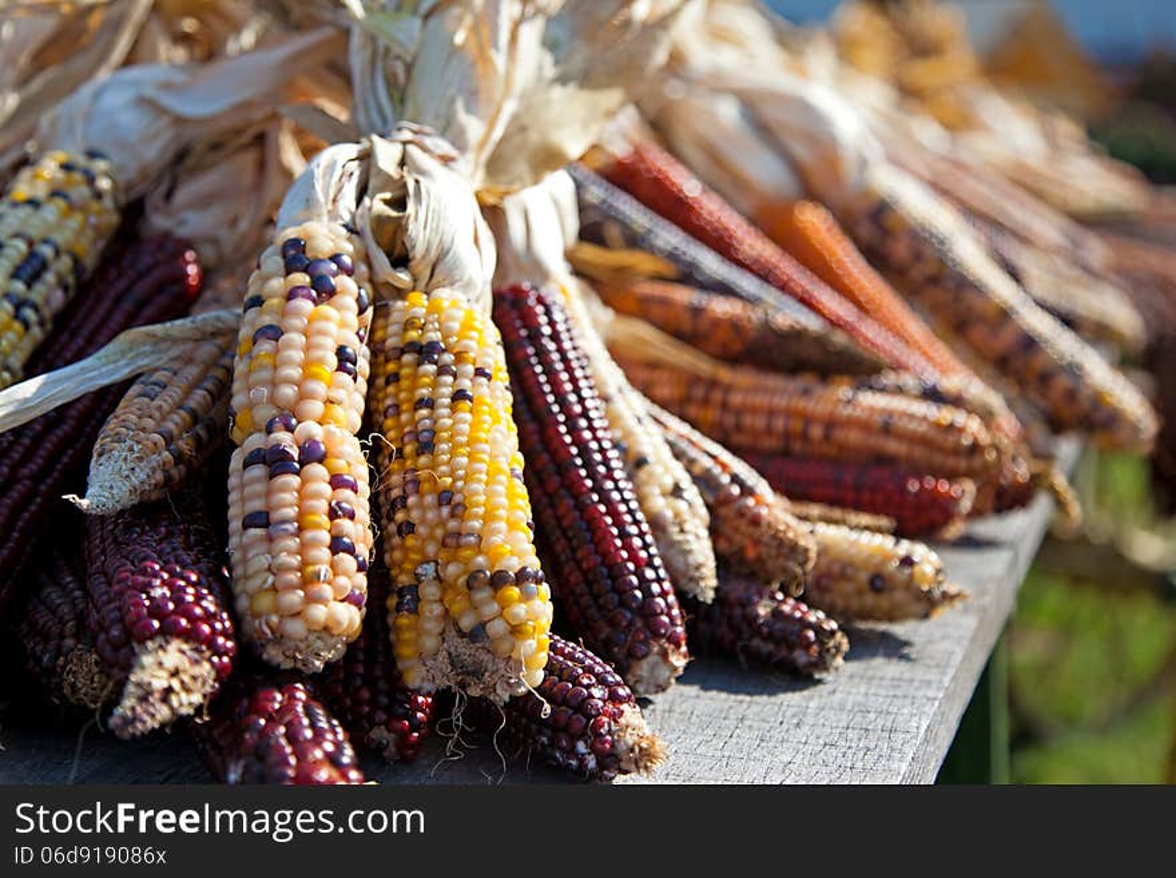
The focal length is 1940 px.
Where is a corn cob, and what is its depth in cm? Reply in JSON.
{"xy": [301, 451], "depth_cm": 53.6}
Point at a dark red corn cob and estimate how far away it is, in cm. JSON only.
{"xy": [587, 499], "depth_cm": 59.3}
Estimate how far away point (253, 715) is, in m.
0.508
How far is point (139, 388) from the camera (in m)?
0.584
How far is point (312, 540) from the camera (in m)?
0.523
